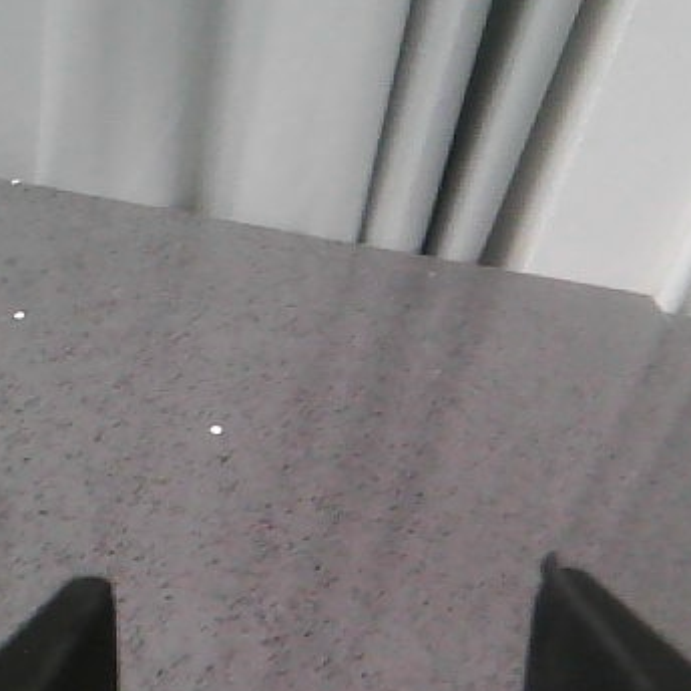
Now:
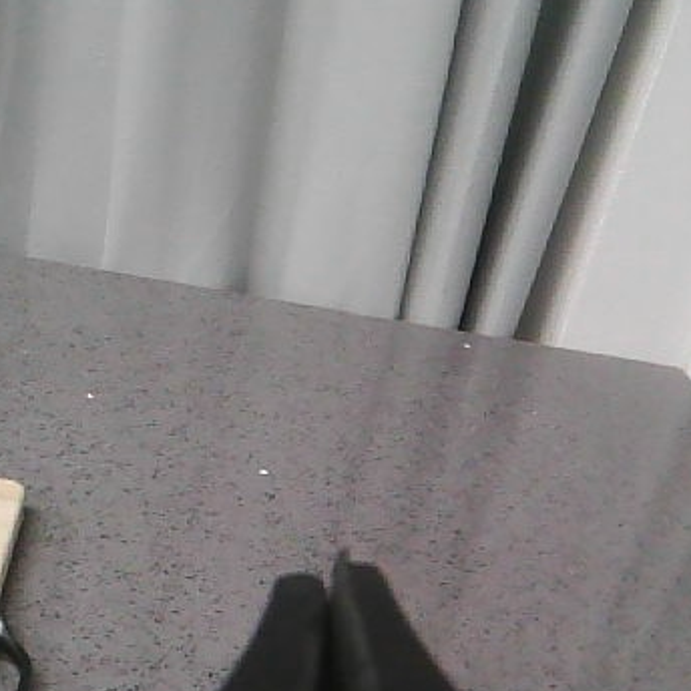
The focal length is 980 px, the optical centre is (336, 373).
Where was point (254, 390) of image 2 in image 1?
[205, 331]
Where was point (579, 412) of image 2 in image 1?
[547, 350]
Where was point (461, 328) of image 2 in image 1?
[425, 251]
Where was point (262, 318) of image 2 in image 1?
[214, 243]
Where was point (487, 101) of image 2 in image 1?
[461, 8]
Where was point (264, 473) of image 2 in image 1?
[216, 431]
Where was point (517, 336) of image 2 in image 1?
[483, 261]
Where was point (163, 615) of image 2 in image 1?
hidden
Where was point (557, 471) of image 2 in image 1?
[523, 419]
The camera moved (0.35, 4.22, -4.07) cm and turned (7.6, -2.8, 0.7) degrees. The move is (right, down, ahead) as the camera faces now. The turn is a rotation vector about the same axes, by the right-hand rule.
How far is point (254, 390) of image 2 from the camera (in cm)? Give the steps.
Match in image 1: (205, 331)
Lens distortion: small
With the camera's turn undone = (205, 331) rotated by (-7.6, 2.8, -0.7) degrees = (253, 462)
Disparity in y = 462 - 390 = 72 px
Pixels from centre = 462 - 373 = 89 px
Depth = (focal length · move down - pixels from centre · move ahead) / disparity = (980 · 4.22 - 89 · (-4.07)) / 72 = (4135.6 - (-362.23)) / 72 = 4497.83 / 72 = 62.5 cm
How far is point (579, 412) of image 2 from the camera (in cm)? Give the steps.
Match in image 1: (547, 350)
Lens distortion: small
With the camera's turn undone = (547, 350) rotated by (-7.6, 2.8, -0.7) degrees = (600, 478)
Disparity in y = 478 - 412 = 66 px
Pixels from centre = 478 - 373 = 105 px
Depth = (focal length · move down - pixels from centre · move ahead) / disparity = (980 · 4.22 - 105 · (-4.07)) / 66 = (4135.6 - (-427.35)) / 66 = 4562.95 / 66 = 69.1 cm
